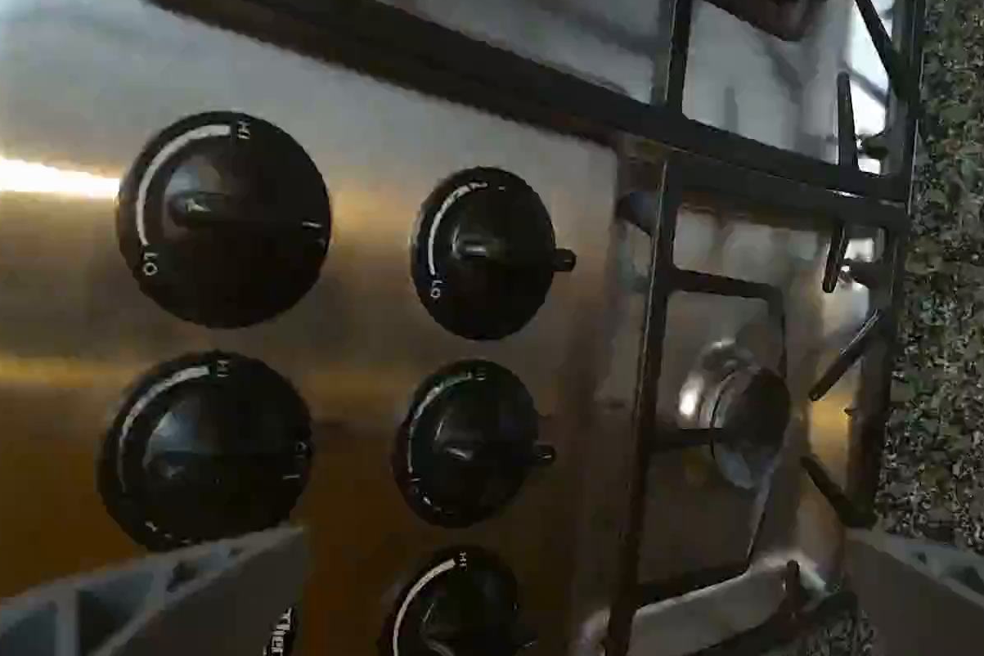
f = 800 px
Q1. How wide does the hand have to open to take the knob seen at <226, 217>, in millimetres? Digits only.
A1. 66

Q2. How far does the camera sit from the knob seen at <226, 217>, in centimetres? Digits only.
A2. 23.8

